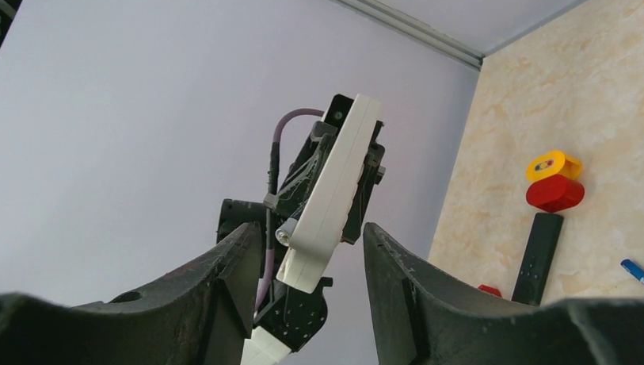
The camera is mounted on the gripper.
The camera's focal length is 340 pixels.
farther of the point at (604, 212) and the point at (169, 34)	point at (169, 34)
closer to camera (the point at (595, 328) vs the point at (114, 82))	point at (595, 328)
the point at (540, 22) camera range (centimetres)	66
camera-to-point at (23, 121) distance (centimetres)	62
